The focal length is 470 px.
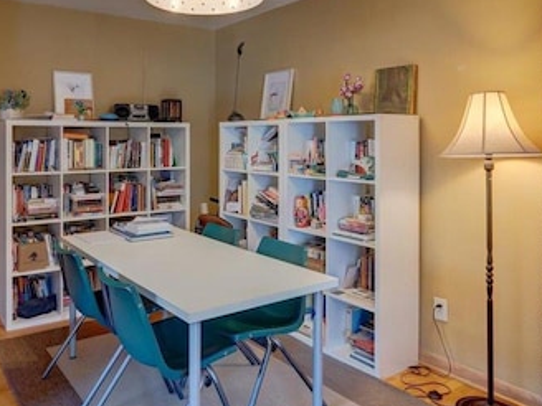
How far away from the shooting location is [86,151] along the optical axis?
347 cm

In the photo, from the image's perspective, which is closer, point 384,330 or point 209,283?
point 209,283

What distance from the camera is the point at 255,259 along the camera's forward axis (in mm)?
2395

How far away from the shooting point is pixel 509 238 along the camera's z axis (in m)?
2.67

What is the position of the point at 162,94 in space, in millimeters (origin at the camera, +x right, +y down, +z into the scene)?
(-1019, -1015, 4224)

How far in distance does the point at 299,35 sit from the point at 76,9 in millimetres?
1849

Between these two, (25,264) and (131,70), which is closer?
(25,264)

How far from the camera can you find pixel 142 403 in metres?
2.44

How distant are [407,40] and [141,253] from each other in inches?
80.8

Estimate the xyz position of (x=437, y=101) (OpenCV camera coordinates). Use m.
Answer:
(0.96, -0.61, 2.89)

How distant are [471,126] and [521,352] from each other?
3.88ft

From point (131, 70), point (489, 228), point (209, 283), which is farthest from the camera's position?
point (131, 70)

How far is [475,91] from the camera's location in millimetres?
2700

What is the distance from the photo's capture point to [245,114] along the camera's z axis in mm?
4277

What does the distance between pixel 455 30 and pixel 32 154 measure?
114 inches

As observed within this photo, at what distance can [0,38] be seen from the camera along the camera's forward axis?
3.26 meters

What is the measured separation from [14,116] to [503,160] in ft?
10.2

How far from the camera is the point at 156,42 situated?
409 centimetres

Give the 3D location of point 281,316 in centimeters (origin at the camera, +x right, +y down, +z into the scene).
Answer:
(4, 54, 239)

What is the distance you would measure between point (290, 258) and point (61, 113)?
224cm

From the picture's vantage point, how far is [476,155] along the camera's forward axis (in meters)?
2.37

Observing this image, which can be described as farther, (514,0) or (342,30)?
(342,30)

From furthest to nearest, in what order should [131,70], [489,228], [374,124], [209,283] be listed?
[131,70] → [374,124] → [489,228] → [209,283]
